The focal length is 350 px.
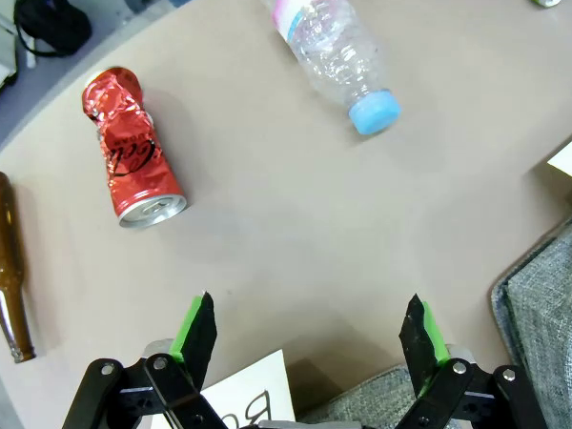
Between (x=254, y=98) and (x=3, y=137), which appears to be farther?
(x=3, y=137)

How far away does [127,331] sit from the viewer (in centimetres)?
25.6

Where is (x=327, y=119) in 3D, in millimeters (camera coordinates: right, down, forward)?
(31, -70, 249)

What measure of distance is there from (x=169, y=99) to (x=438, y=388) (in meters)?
0.28

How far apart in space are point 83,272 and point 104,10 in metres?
1.52

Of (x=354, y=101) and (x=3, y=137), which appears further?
(x=3, y=137)

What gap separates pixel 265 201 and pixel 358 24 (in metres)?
0.15

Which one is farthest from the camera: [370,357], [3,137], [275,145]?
[3,137]

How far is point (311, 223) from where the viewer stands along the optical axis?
9.55 inches

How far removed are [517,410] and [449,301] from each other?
16.2cm

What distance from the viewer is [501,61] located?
23.2cm

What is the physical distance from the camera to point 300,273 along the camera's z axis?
0.24 m

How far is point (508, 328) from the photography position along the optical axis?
0.20 metres

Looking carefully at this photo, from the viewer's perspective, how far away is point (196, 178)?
26.0 centimetres

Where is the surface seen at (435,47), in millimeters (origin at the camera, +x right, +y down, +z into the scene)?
(122, -137, 242)

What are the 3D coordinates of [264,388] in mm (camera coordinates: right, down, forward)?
(-13, 109, 198)

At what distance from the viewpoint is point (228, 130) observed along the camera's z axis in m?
0.26

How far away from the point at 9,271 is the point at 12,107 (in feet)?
5.27

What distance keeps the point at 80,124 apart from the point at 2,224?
0.13 m

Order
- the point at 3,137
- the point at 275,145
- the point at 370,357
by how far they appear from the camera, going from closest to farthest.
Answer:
the point at 370,357 < the point at 275,145 < the point at 3,137

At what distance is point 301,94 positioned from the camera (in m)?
0.25

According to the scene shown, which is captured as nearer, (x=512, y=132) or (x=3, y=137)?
(x=512, y=132)

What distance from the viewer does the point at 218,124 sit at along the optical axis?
26.2 cm
